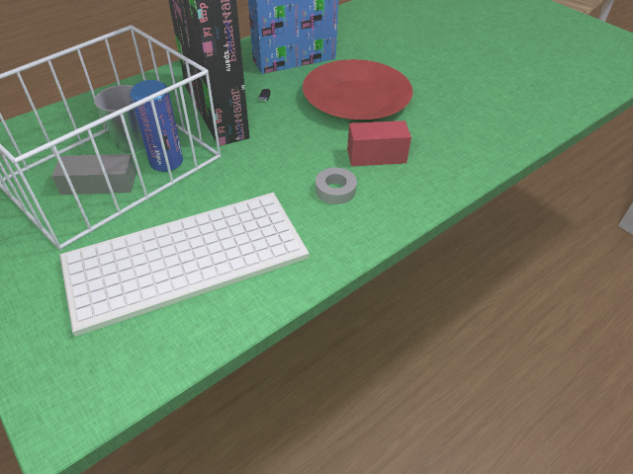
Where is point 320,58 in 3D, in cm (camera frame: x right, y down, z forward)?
(0.9, -35.7, 104.9)

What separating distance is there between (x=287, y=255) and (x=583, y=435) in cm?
91.4

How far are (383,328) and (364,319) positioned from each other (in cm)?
5.5

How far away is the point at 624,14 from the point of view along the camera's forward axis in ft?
8.682

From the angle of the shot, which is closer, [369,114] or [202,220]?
[202,220]

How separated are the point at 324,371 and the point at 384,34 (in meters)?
0.795

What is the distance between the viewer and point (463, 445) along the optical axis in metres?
1.166

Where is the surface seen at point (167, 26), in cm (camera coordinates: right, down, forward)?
(-70.6, -100.1, 248.7)

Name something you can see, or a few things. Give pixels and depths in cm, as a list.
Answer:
- block (92, 175): 75.9 cm
- keyboard (177, 262): 67.6 cm

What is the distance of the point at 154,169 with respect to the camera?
81.7cm

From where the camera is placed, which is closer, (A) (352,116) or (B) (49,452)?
(B) (49,452)

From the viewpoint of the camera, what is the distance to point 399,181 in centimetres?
81.5

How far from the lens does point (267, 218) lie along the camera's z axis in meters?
0.731

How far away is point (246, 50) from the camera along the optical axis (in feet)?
3.548

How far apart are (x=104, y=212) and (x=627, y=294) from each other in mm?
1375

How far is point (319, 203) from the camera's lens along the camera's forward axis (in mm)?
778

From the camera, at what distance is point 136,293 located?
2.104 feet

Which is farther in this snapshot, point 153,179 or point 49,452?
point 153,179
